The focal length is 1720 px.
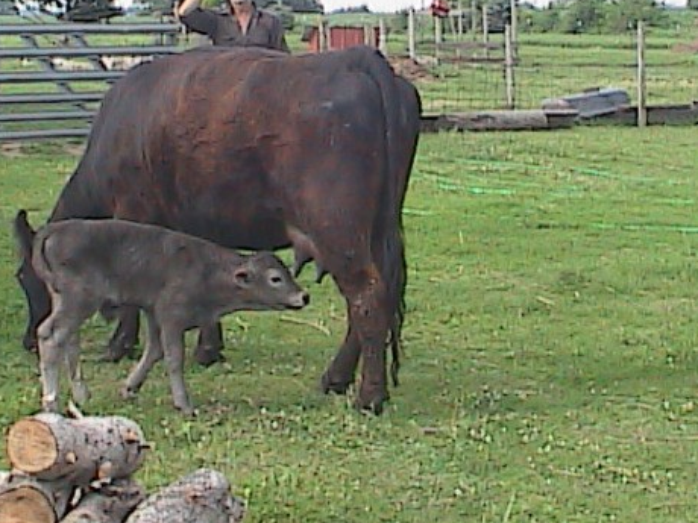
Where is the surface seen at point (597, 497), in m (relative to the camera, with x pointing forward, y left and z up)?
(6.67, -0.96, -0.92)

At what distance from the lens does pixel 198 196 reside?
856 cm

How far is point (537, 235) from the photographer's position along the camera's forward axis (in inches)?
534

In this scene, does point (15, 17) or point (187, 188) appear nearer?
point (187, 188)

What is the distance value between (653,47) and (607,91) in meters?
23.1

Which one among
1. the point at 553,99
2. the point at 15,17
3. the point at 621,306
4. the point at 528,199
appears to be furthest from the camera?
the point at 15,17

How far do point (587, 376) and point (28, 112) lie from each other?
12559 millimetres

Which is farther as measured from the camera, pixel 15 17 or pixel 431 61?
pixel 15 17

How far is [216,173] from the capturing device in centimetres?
840

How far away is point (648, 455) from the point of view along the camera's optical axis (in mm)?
7337

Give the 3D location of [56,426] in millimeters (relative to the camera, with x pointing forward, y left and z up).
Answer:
(5353, 913, -517)

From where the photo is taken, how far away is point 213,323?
326 inches

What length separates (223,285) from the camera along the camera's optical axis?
796 centimetres

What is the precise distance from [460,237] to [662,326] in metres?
3.44

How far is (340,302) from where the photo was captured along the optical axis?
10974 mm

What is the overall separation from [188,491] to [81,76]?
15178 mm

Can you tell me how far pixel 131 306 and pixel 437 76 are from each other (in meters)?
23.6

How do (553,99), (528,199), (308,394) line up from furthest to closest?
(553,99) → (528,199) → (308,394)

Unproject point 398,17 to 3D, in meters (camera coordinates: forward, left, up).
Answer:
(56.39, -1.61, 8.00)

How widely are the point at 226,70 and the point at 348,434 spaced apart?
202 cm

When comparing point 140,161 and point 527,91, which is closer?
point 140,161

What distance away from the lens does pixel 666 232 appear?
13870 millimetres

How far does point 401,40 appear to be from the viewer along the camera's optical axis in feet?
146
